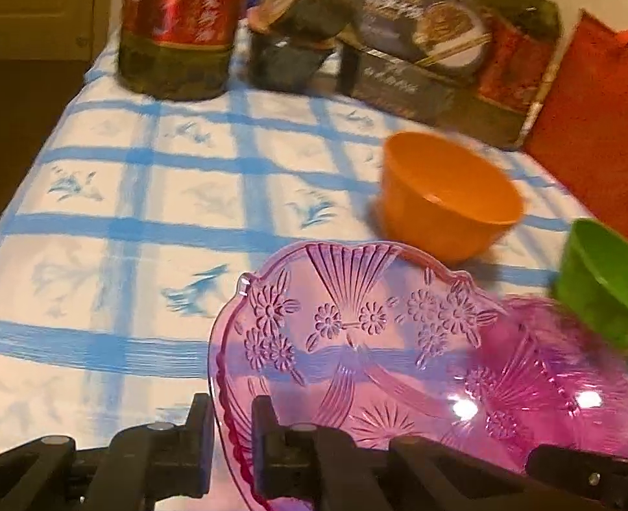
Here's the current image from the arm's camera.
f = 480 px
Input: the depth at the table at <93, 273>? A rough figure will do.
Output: About 32 cm
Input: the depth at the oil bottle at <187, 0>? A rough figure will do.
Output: About 49 cm
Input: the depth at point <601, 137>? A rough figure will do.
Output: About 65 cm
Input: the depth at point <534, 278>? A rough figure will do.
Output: About 49 cm
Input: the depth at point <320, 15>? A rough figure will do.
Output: About 59 cm
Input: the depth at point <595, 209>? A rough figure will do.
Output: About 69 cm
